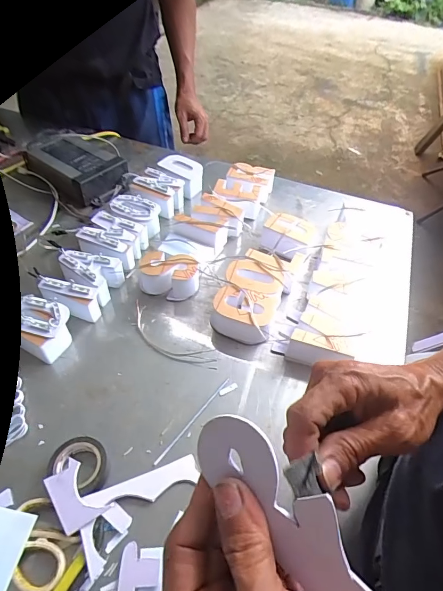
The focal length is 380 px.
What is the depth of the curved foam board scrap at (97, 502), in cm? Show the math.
Edges: (54, 509), (192, 454)
True span ~ 15.5 cm
Span in the image = sqrt((192 - 54)**2 + (509 - 454)**2) = 149 px
Distance from the camera = focal length * true span / span in the image = 380 * 15.5 / 149 = 39.5 cm
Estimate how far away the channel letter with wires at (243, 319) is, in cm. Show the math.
Edges: (212, 302), (273, 320)
True span ~ 8.9 cm
Span in the image = sqrt((273 - 212)**2 + (320 - 302)**2) = 64 px
Distance from the camera = focal length * true span / span in the image = 380 * 8.9 / 64 = 52.8 cm
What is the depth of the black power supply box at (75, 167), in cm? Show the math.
Edges: (27, 167), (128, 167)
True span ~ 19.7 cm
Span in the image = 128 - 27 = 101 px
Distance from the camera = focal length * true span / span in the image = 380 * 19.7 / 101 = 74.1 cm
